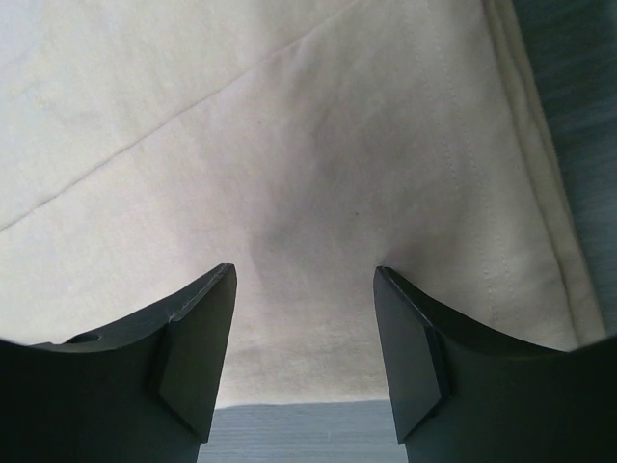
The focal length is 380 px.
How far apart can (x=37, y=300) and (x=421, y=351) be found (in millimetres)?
271

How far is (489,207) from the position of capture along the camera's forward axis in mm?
132

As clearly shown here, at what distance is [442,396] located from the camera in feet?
0.24

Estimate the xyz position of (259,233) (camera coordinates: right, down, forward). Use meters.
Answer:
(-0.023, 0.001, 0.171)

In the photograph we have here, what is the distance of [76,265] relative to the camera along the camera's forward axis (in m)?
0.23

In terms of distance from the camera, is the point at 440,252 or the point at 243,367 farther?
the point at 243,367

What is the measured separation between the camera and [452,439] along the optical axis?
0.07 meters

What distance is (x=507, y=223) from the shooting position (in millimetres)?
131

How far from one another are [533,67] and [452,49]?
0.03m

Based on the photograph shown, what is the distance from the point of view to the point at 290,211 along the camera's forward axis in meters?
0.16

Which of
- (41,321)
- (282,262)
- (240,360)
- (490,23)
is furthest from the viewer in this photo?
(41,321)

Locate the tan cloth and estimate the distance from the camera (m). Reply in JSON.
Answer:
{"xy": [289, 145], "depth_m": 0.154}

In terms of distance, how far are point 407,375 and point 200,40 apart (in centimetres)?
14.9

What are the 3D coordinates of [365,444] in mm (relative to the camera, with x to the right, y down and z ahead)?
(27, 103, 180)

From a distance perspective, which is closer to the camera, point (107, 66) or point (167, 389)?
point (167, 389)

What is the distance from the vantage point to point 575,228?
0.404 ft

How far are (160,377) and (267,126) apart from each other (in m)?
0.11

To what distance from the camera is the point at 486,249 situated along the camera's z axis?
13.6 centimetres
